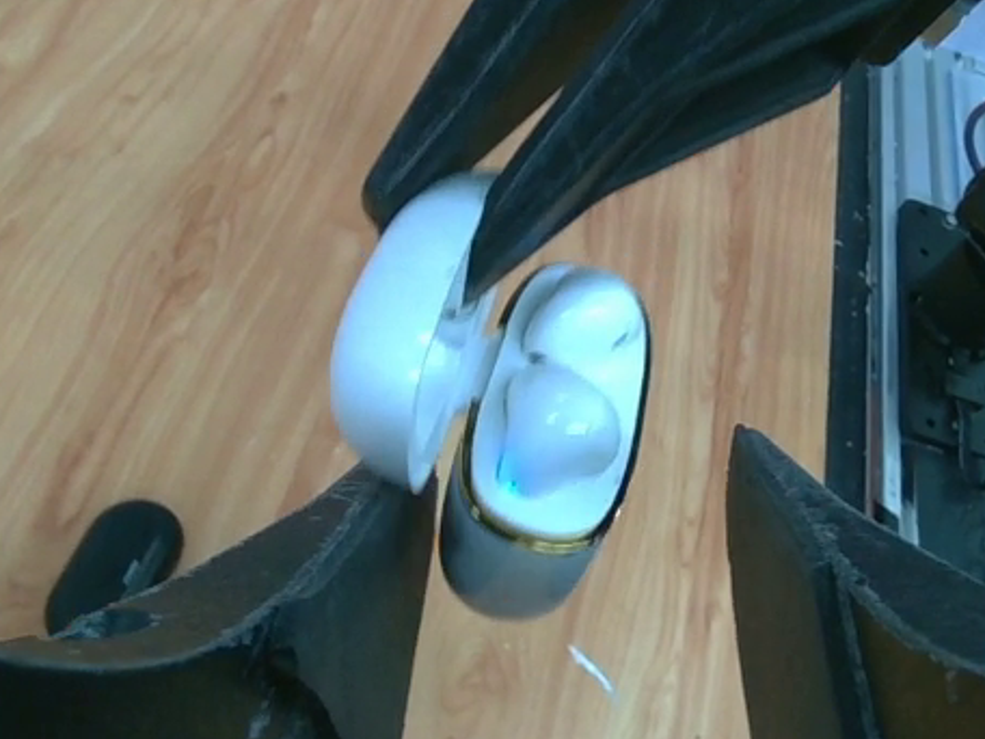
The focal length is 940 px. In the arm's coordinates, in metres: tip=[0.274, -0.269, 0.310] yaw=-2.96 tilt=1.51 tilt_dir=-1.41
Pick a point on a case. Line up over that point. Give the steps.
Case: pixel (538, 532)
Spot straight below the gripper: (580, 444)
Error right in the picture ≈ -0.011 m
Error up in the picture ≈ -0.026 m
Picture right, in the arm's axes = (cos(yaw), sin(yaw)) = (cos(-2.96), sin(-2.96)) = (-0.984, -0.181)
Picture up, in the arm's axes = (-sin(yaw), cos(yaw)) = (0.181, -0.984)
Move = error right × picture right + error up × picture up = -0.011 × (-0.984, -0.181) + (-0.026) × (0.181, -0.984) = (0.006, 0.028) m
Goal = tip + move = (0.274, -0.269) + (0.006, 0.028) = (0.280, -0.241) m
Distance to move = √(0.006² + 0.028²) = 0.029 m
Lined up to begin with (within 0.02 m)? 0.029 ≥ 0.02, so no
